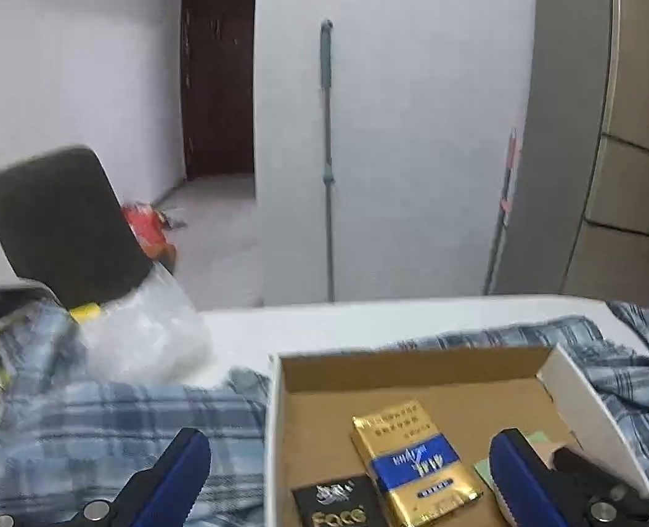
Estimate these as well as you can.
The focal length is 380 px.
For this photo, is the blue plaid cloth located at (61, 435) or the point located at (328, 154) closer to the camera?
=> the blue plaid cloth
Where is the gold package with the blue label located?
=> The gold package is inside an open cardboard box, next to a black package.
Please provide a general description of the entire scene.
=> The photograph shows an indoor room in which an open box holding a gold package and a black package sits on a white table partly covered with blue plaid cloth. A clear plastic bag and a dark chair are on the left, and two poles lean against the pale wall behind the table. A dark door is visible in the background, and the dark blue and black gripper fingers appear at the bottom of the picture.
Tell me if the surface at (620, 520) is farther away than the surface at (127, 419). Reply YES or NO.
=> NO
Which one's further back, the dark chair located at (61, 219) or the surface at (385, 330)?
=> the dark chair located at (61, 219)
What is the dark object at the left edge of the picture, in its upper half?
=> A dark chair
